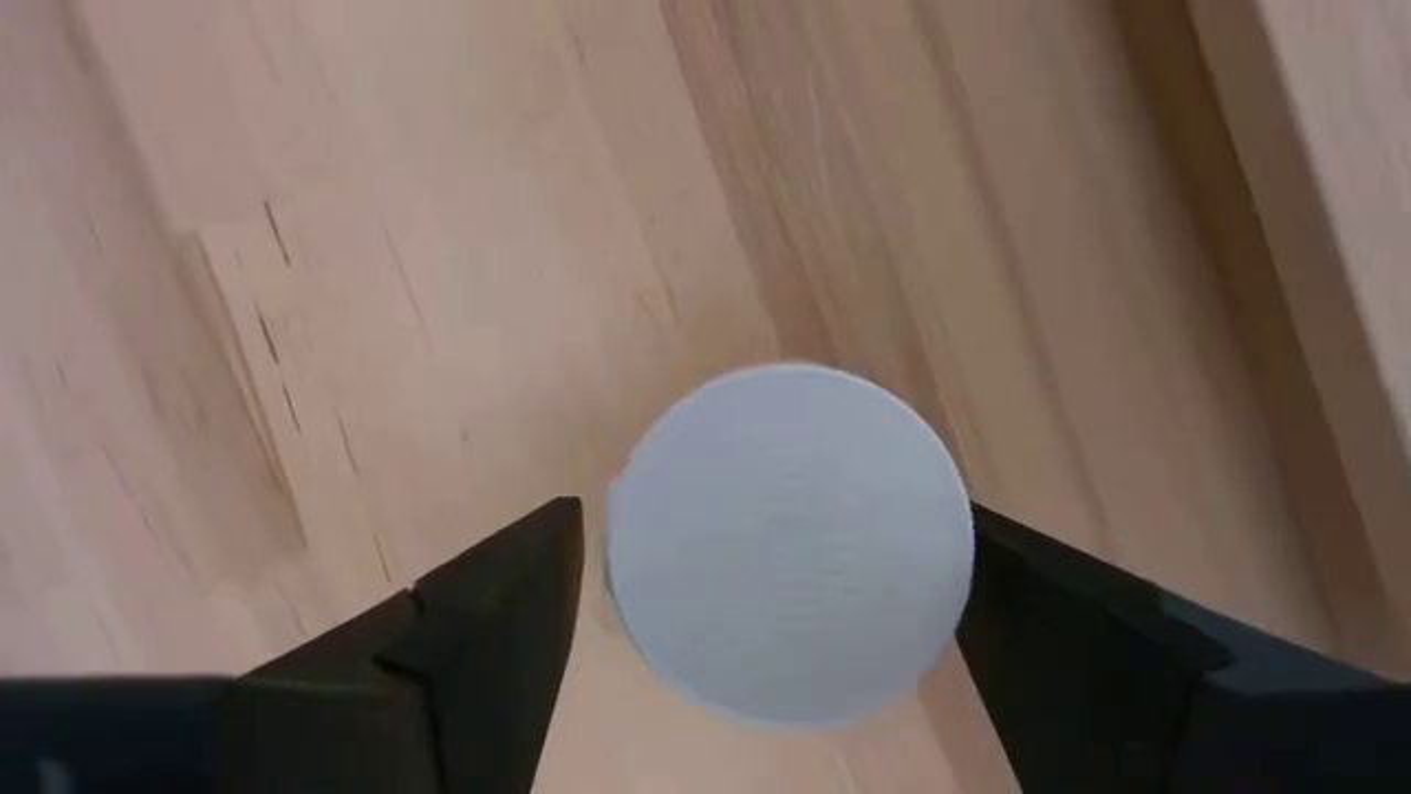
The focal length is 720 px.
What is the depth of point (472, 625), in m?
0.07
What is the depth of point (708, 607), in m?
0.09
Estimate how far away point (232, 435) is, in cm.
15.4
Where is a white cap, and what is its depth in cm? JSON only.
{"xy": [790, 532], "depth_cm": 8.6}
